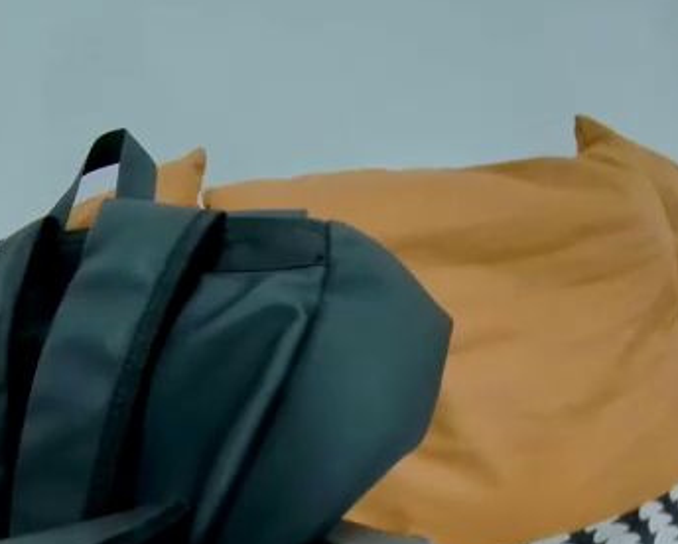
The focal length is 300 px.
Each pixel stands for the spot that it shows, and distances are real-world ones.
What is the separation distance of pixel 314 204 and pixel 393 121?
246 millimetres

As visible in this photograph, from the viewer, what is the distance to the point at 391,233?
0.810 ft

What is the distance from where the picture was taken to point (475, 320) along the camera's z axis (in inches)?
8.99

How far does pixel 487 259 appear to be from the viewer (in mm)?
238

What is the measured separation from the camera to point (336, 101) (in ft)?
1.400

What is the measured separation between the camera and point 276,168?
0.403 m

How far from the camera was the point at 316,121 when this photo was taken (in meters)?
0.417

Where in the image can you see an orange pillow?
(584, 336)

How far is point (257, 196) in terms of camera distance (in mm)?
282

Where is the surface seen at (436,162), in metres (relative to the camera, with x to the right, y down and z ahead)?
(0.139, -0.154, 0.447)

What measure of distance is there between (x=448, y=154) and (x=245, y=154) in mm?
281

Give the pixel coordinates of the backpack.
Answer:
(190, 351)

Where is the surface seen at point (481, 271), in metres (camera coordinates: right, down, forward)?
(0.107, -0.004, 0.236)

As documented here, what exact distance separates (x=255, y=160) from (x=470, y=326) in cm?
32.5

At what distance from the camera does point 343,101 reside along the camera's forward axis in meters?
0.428
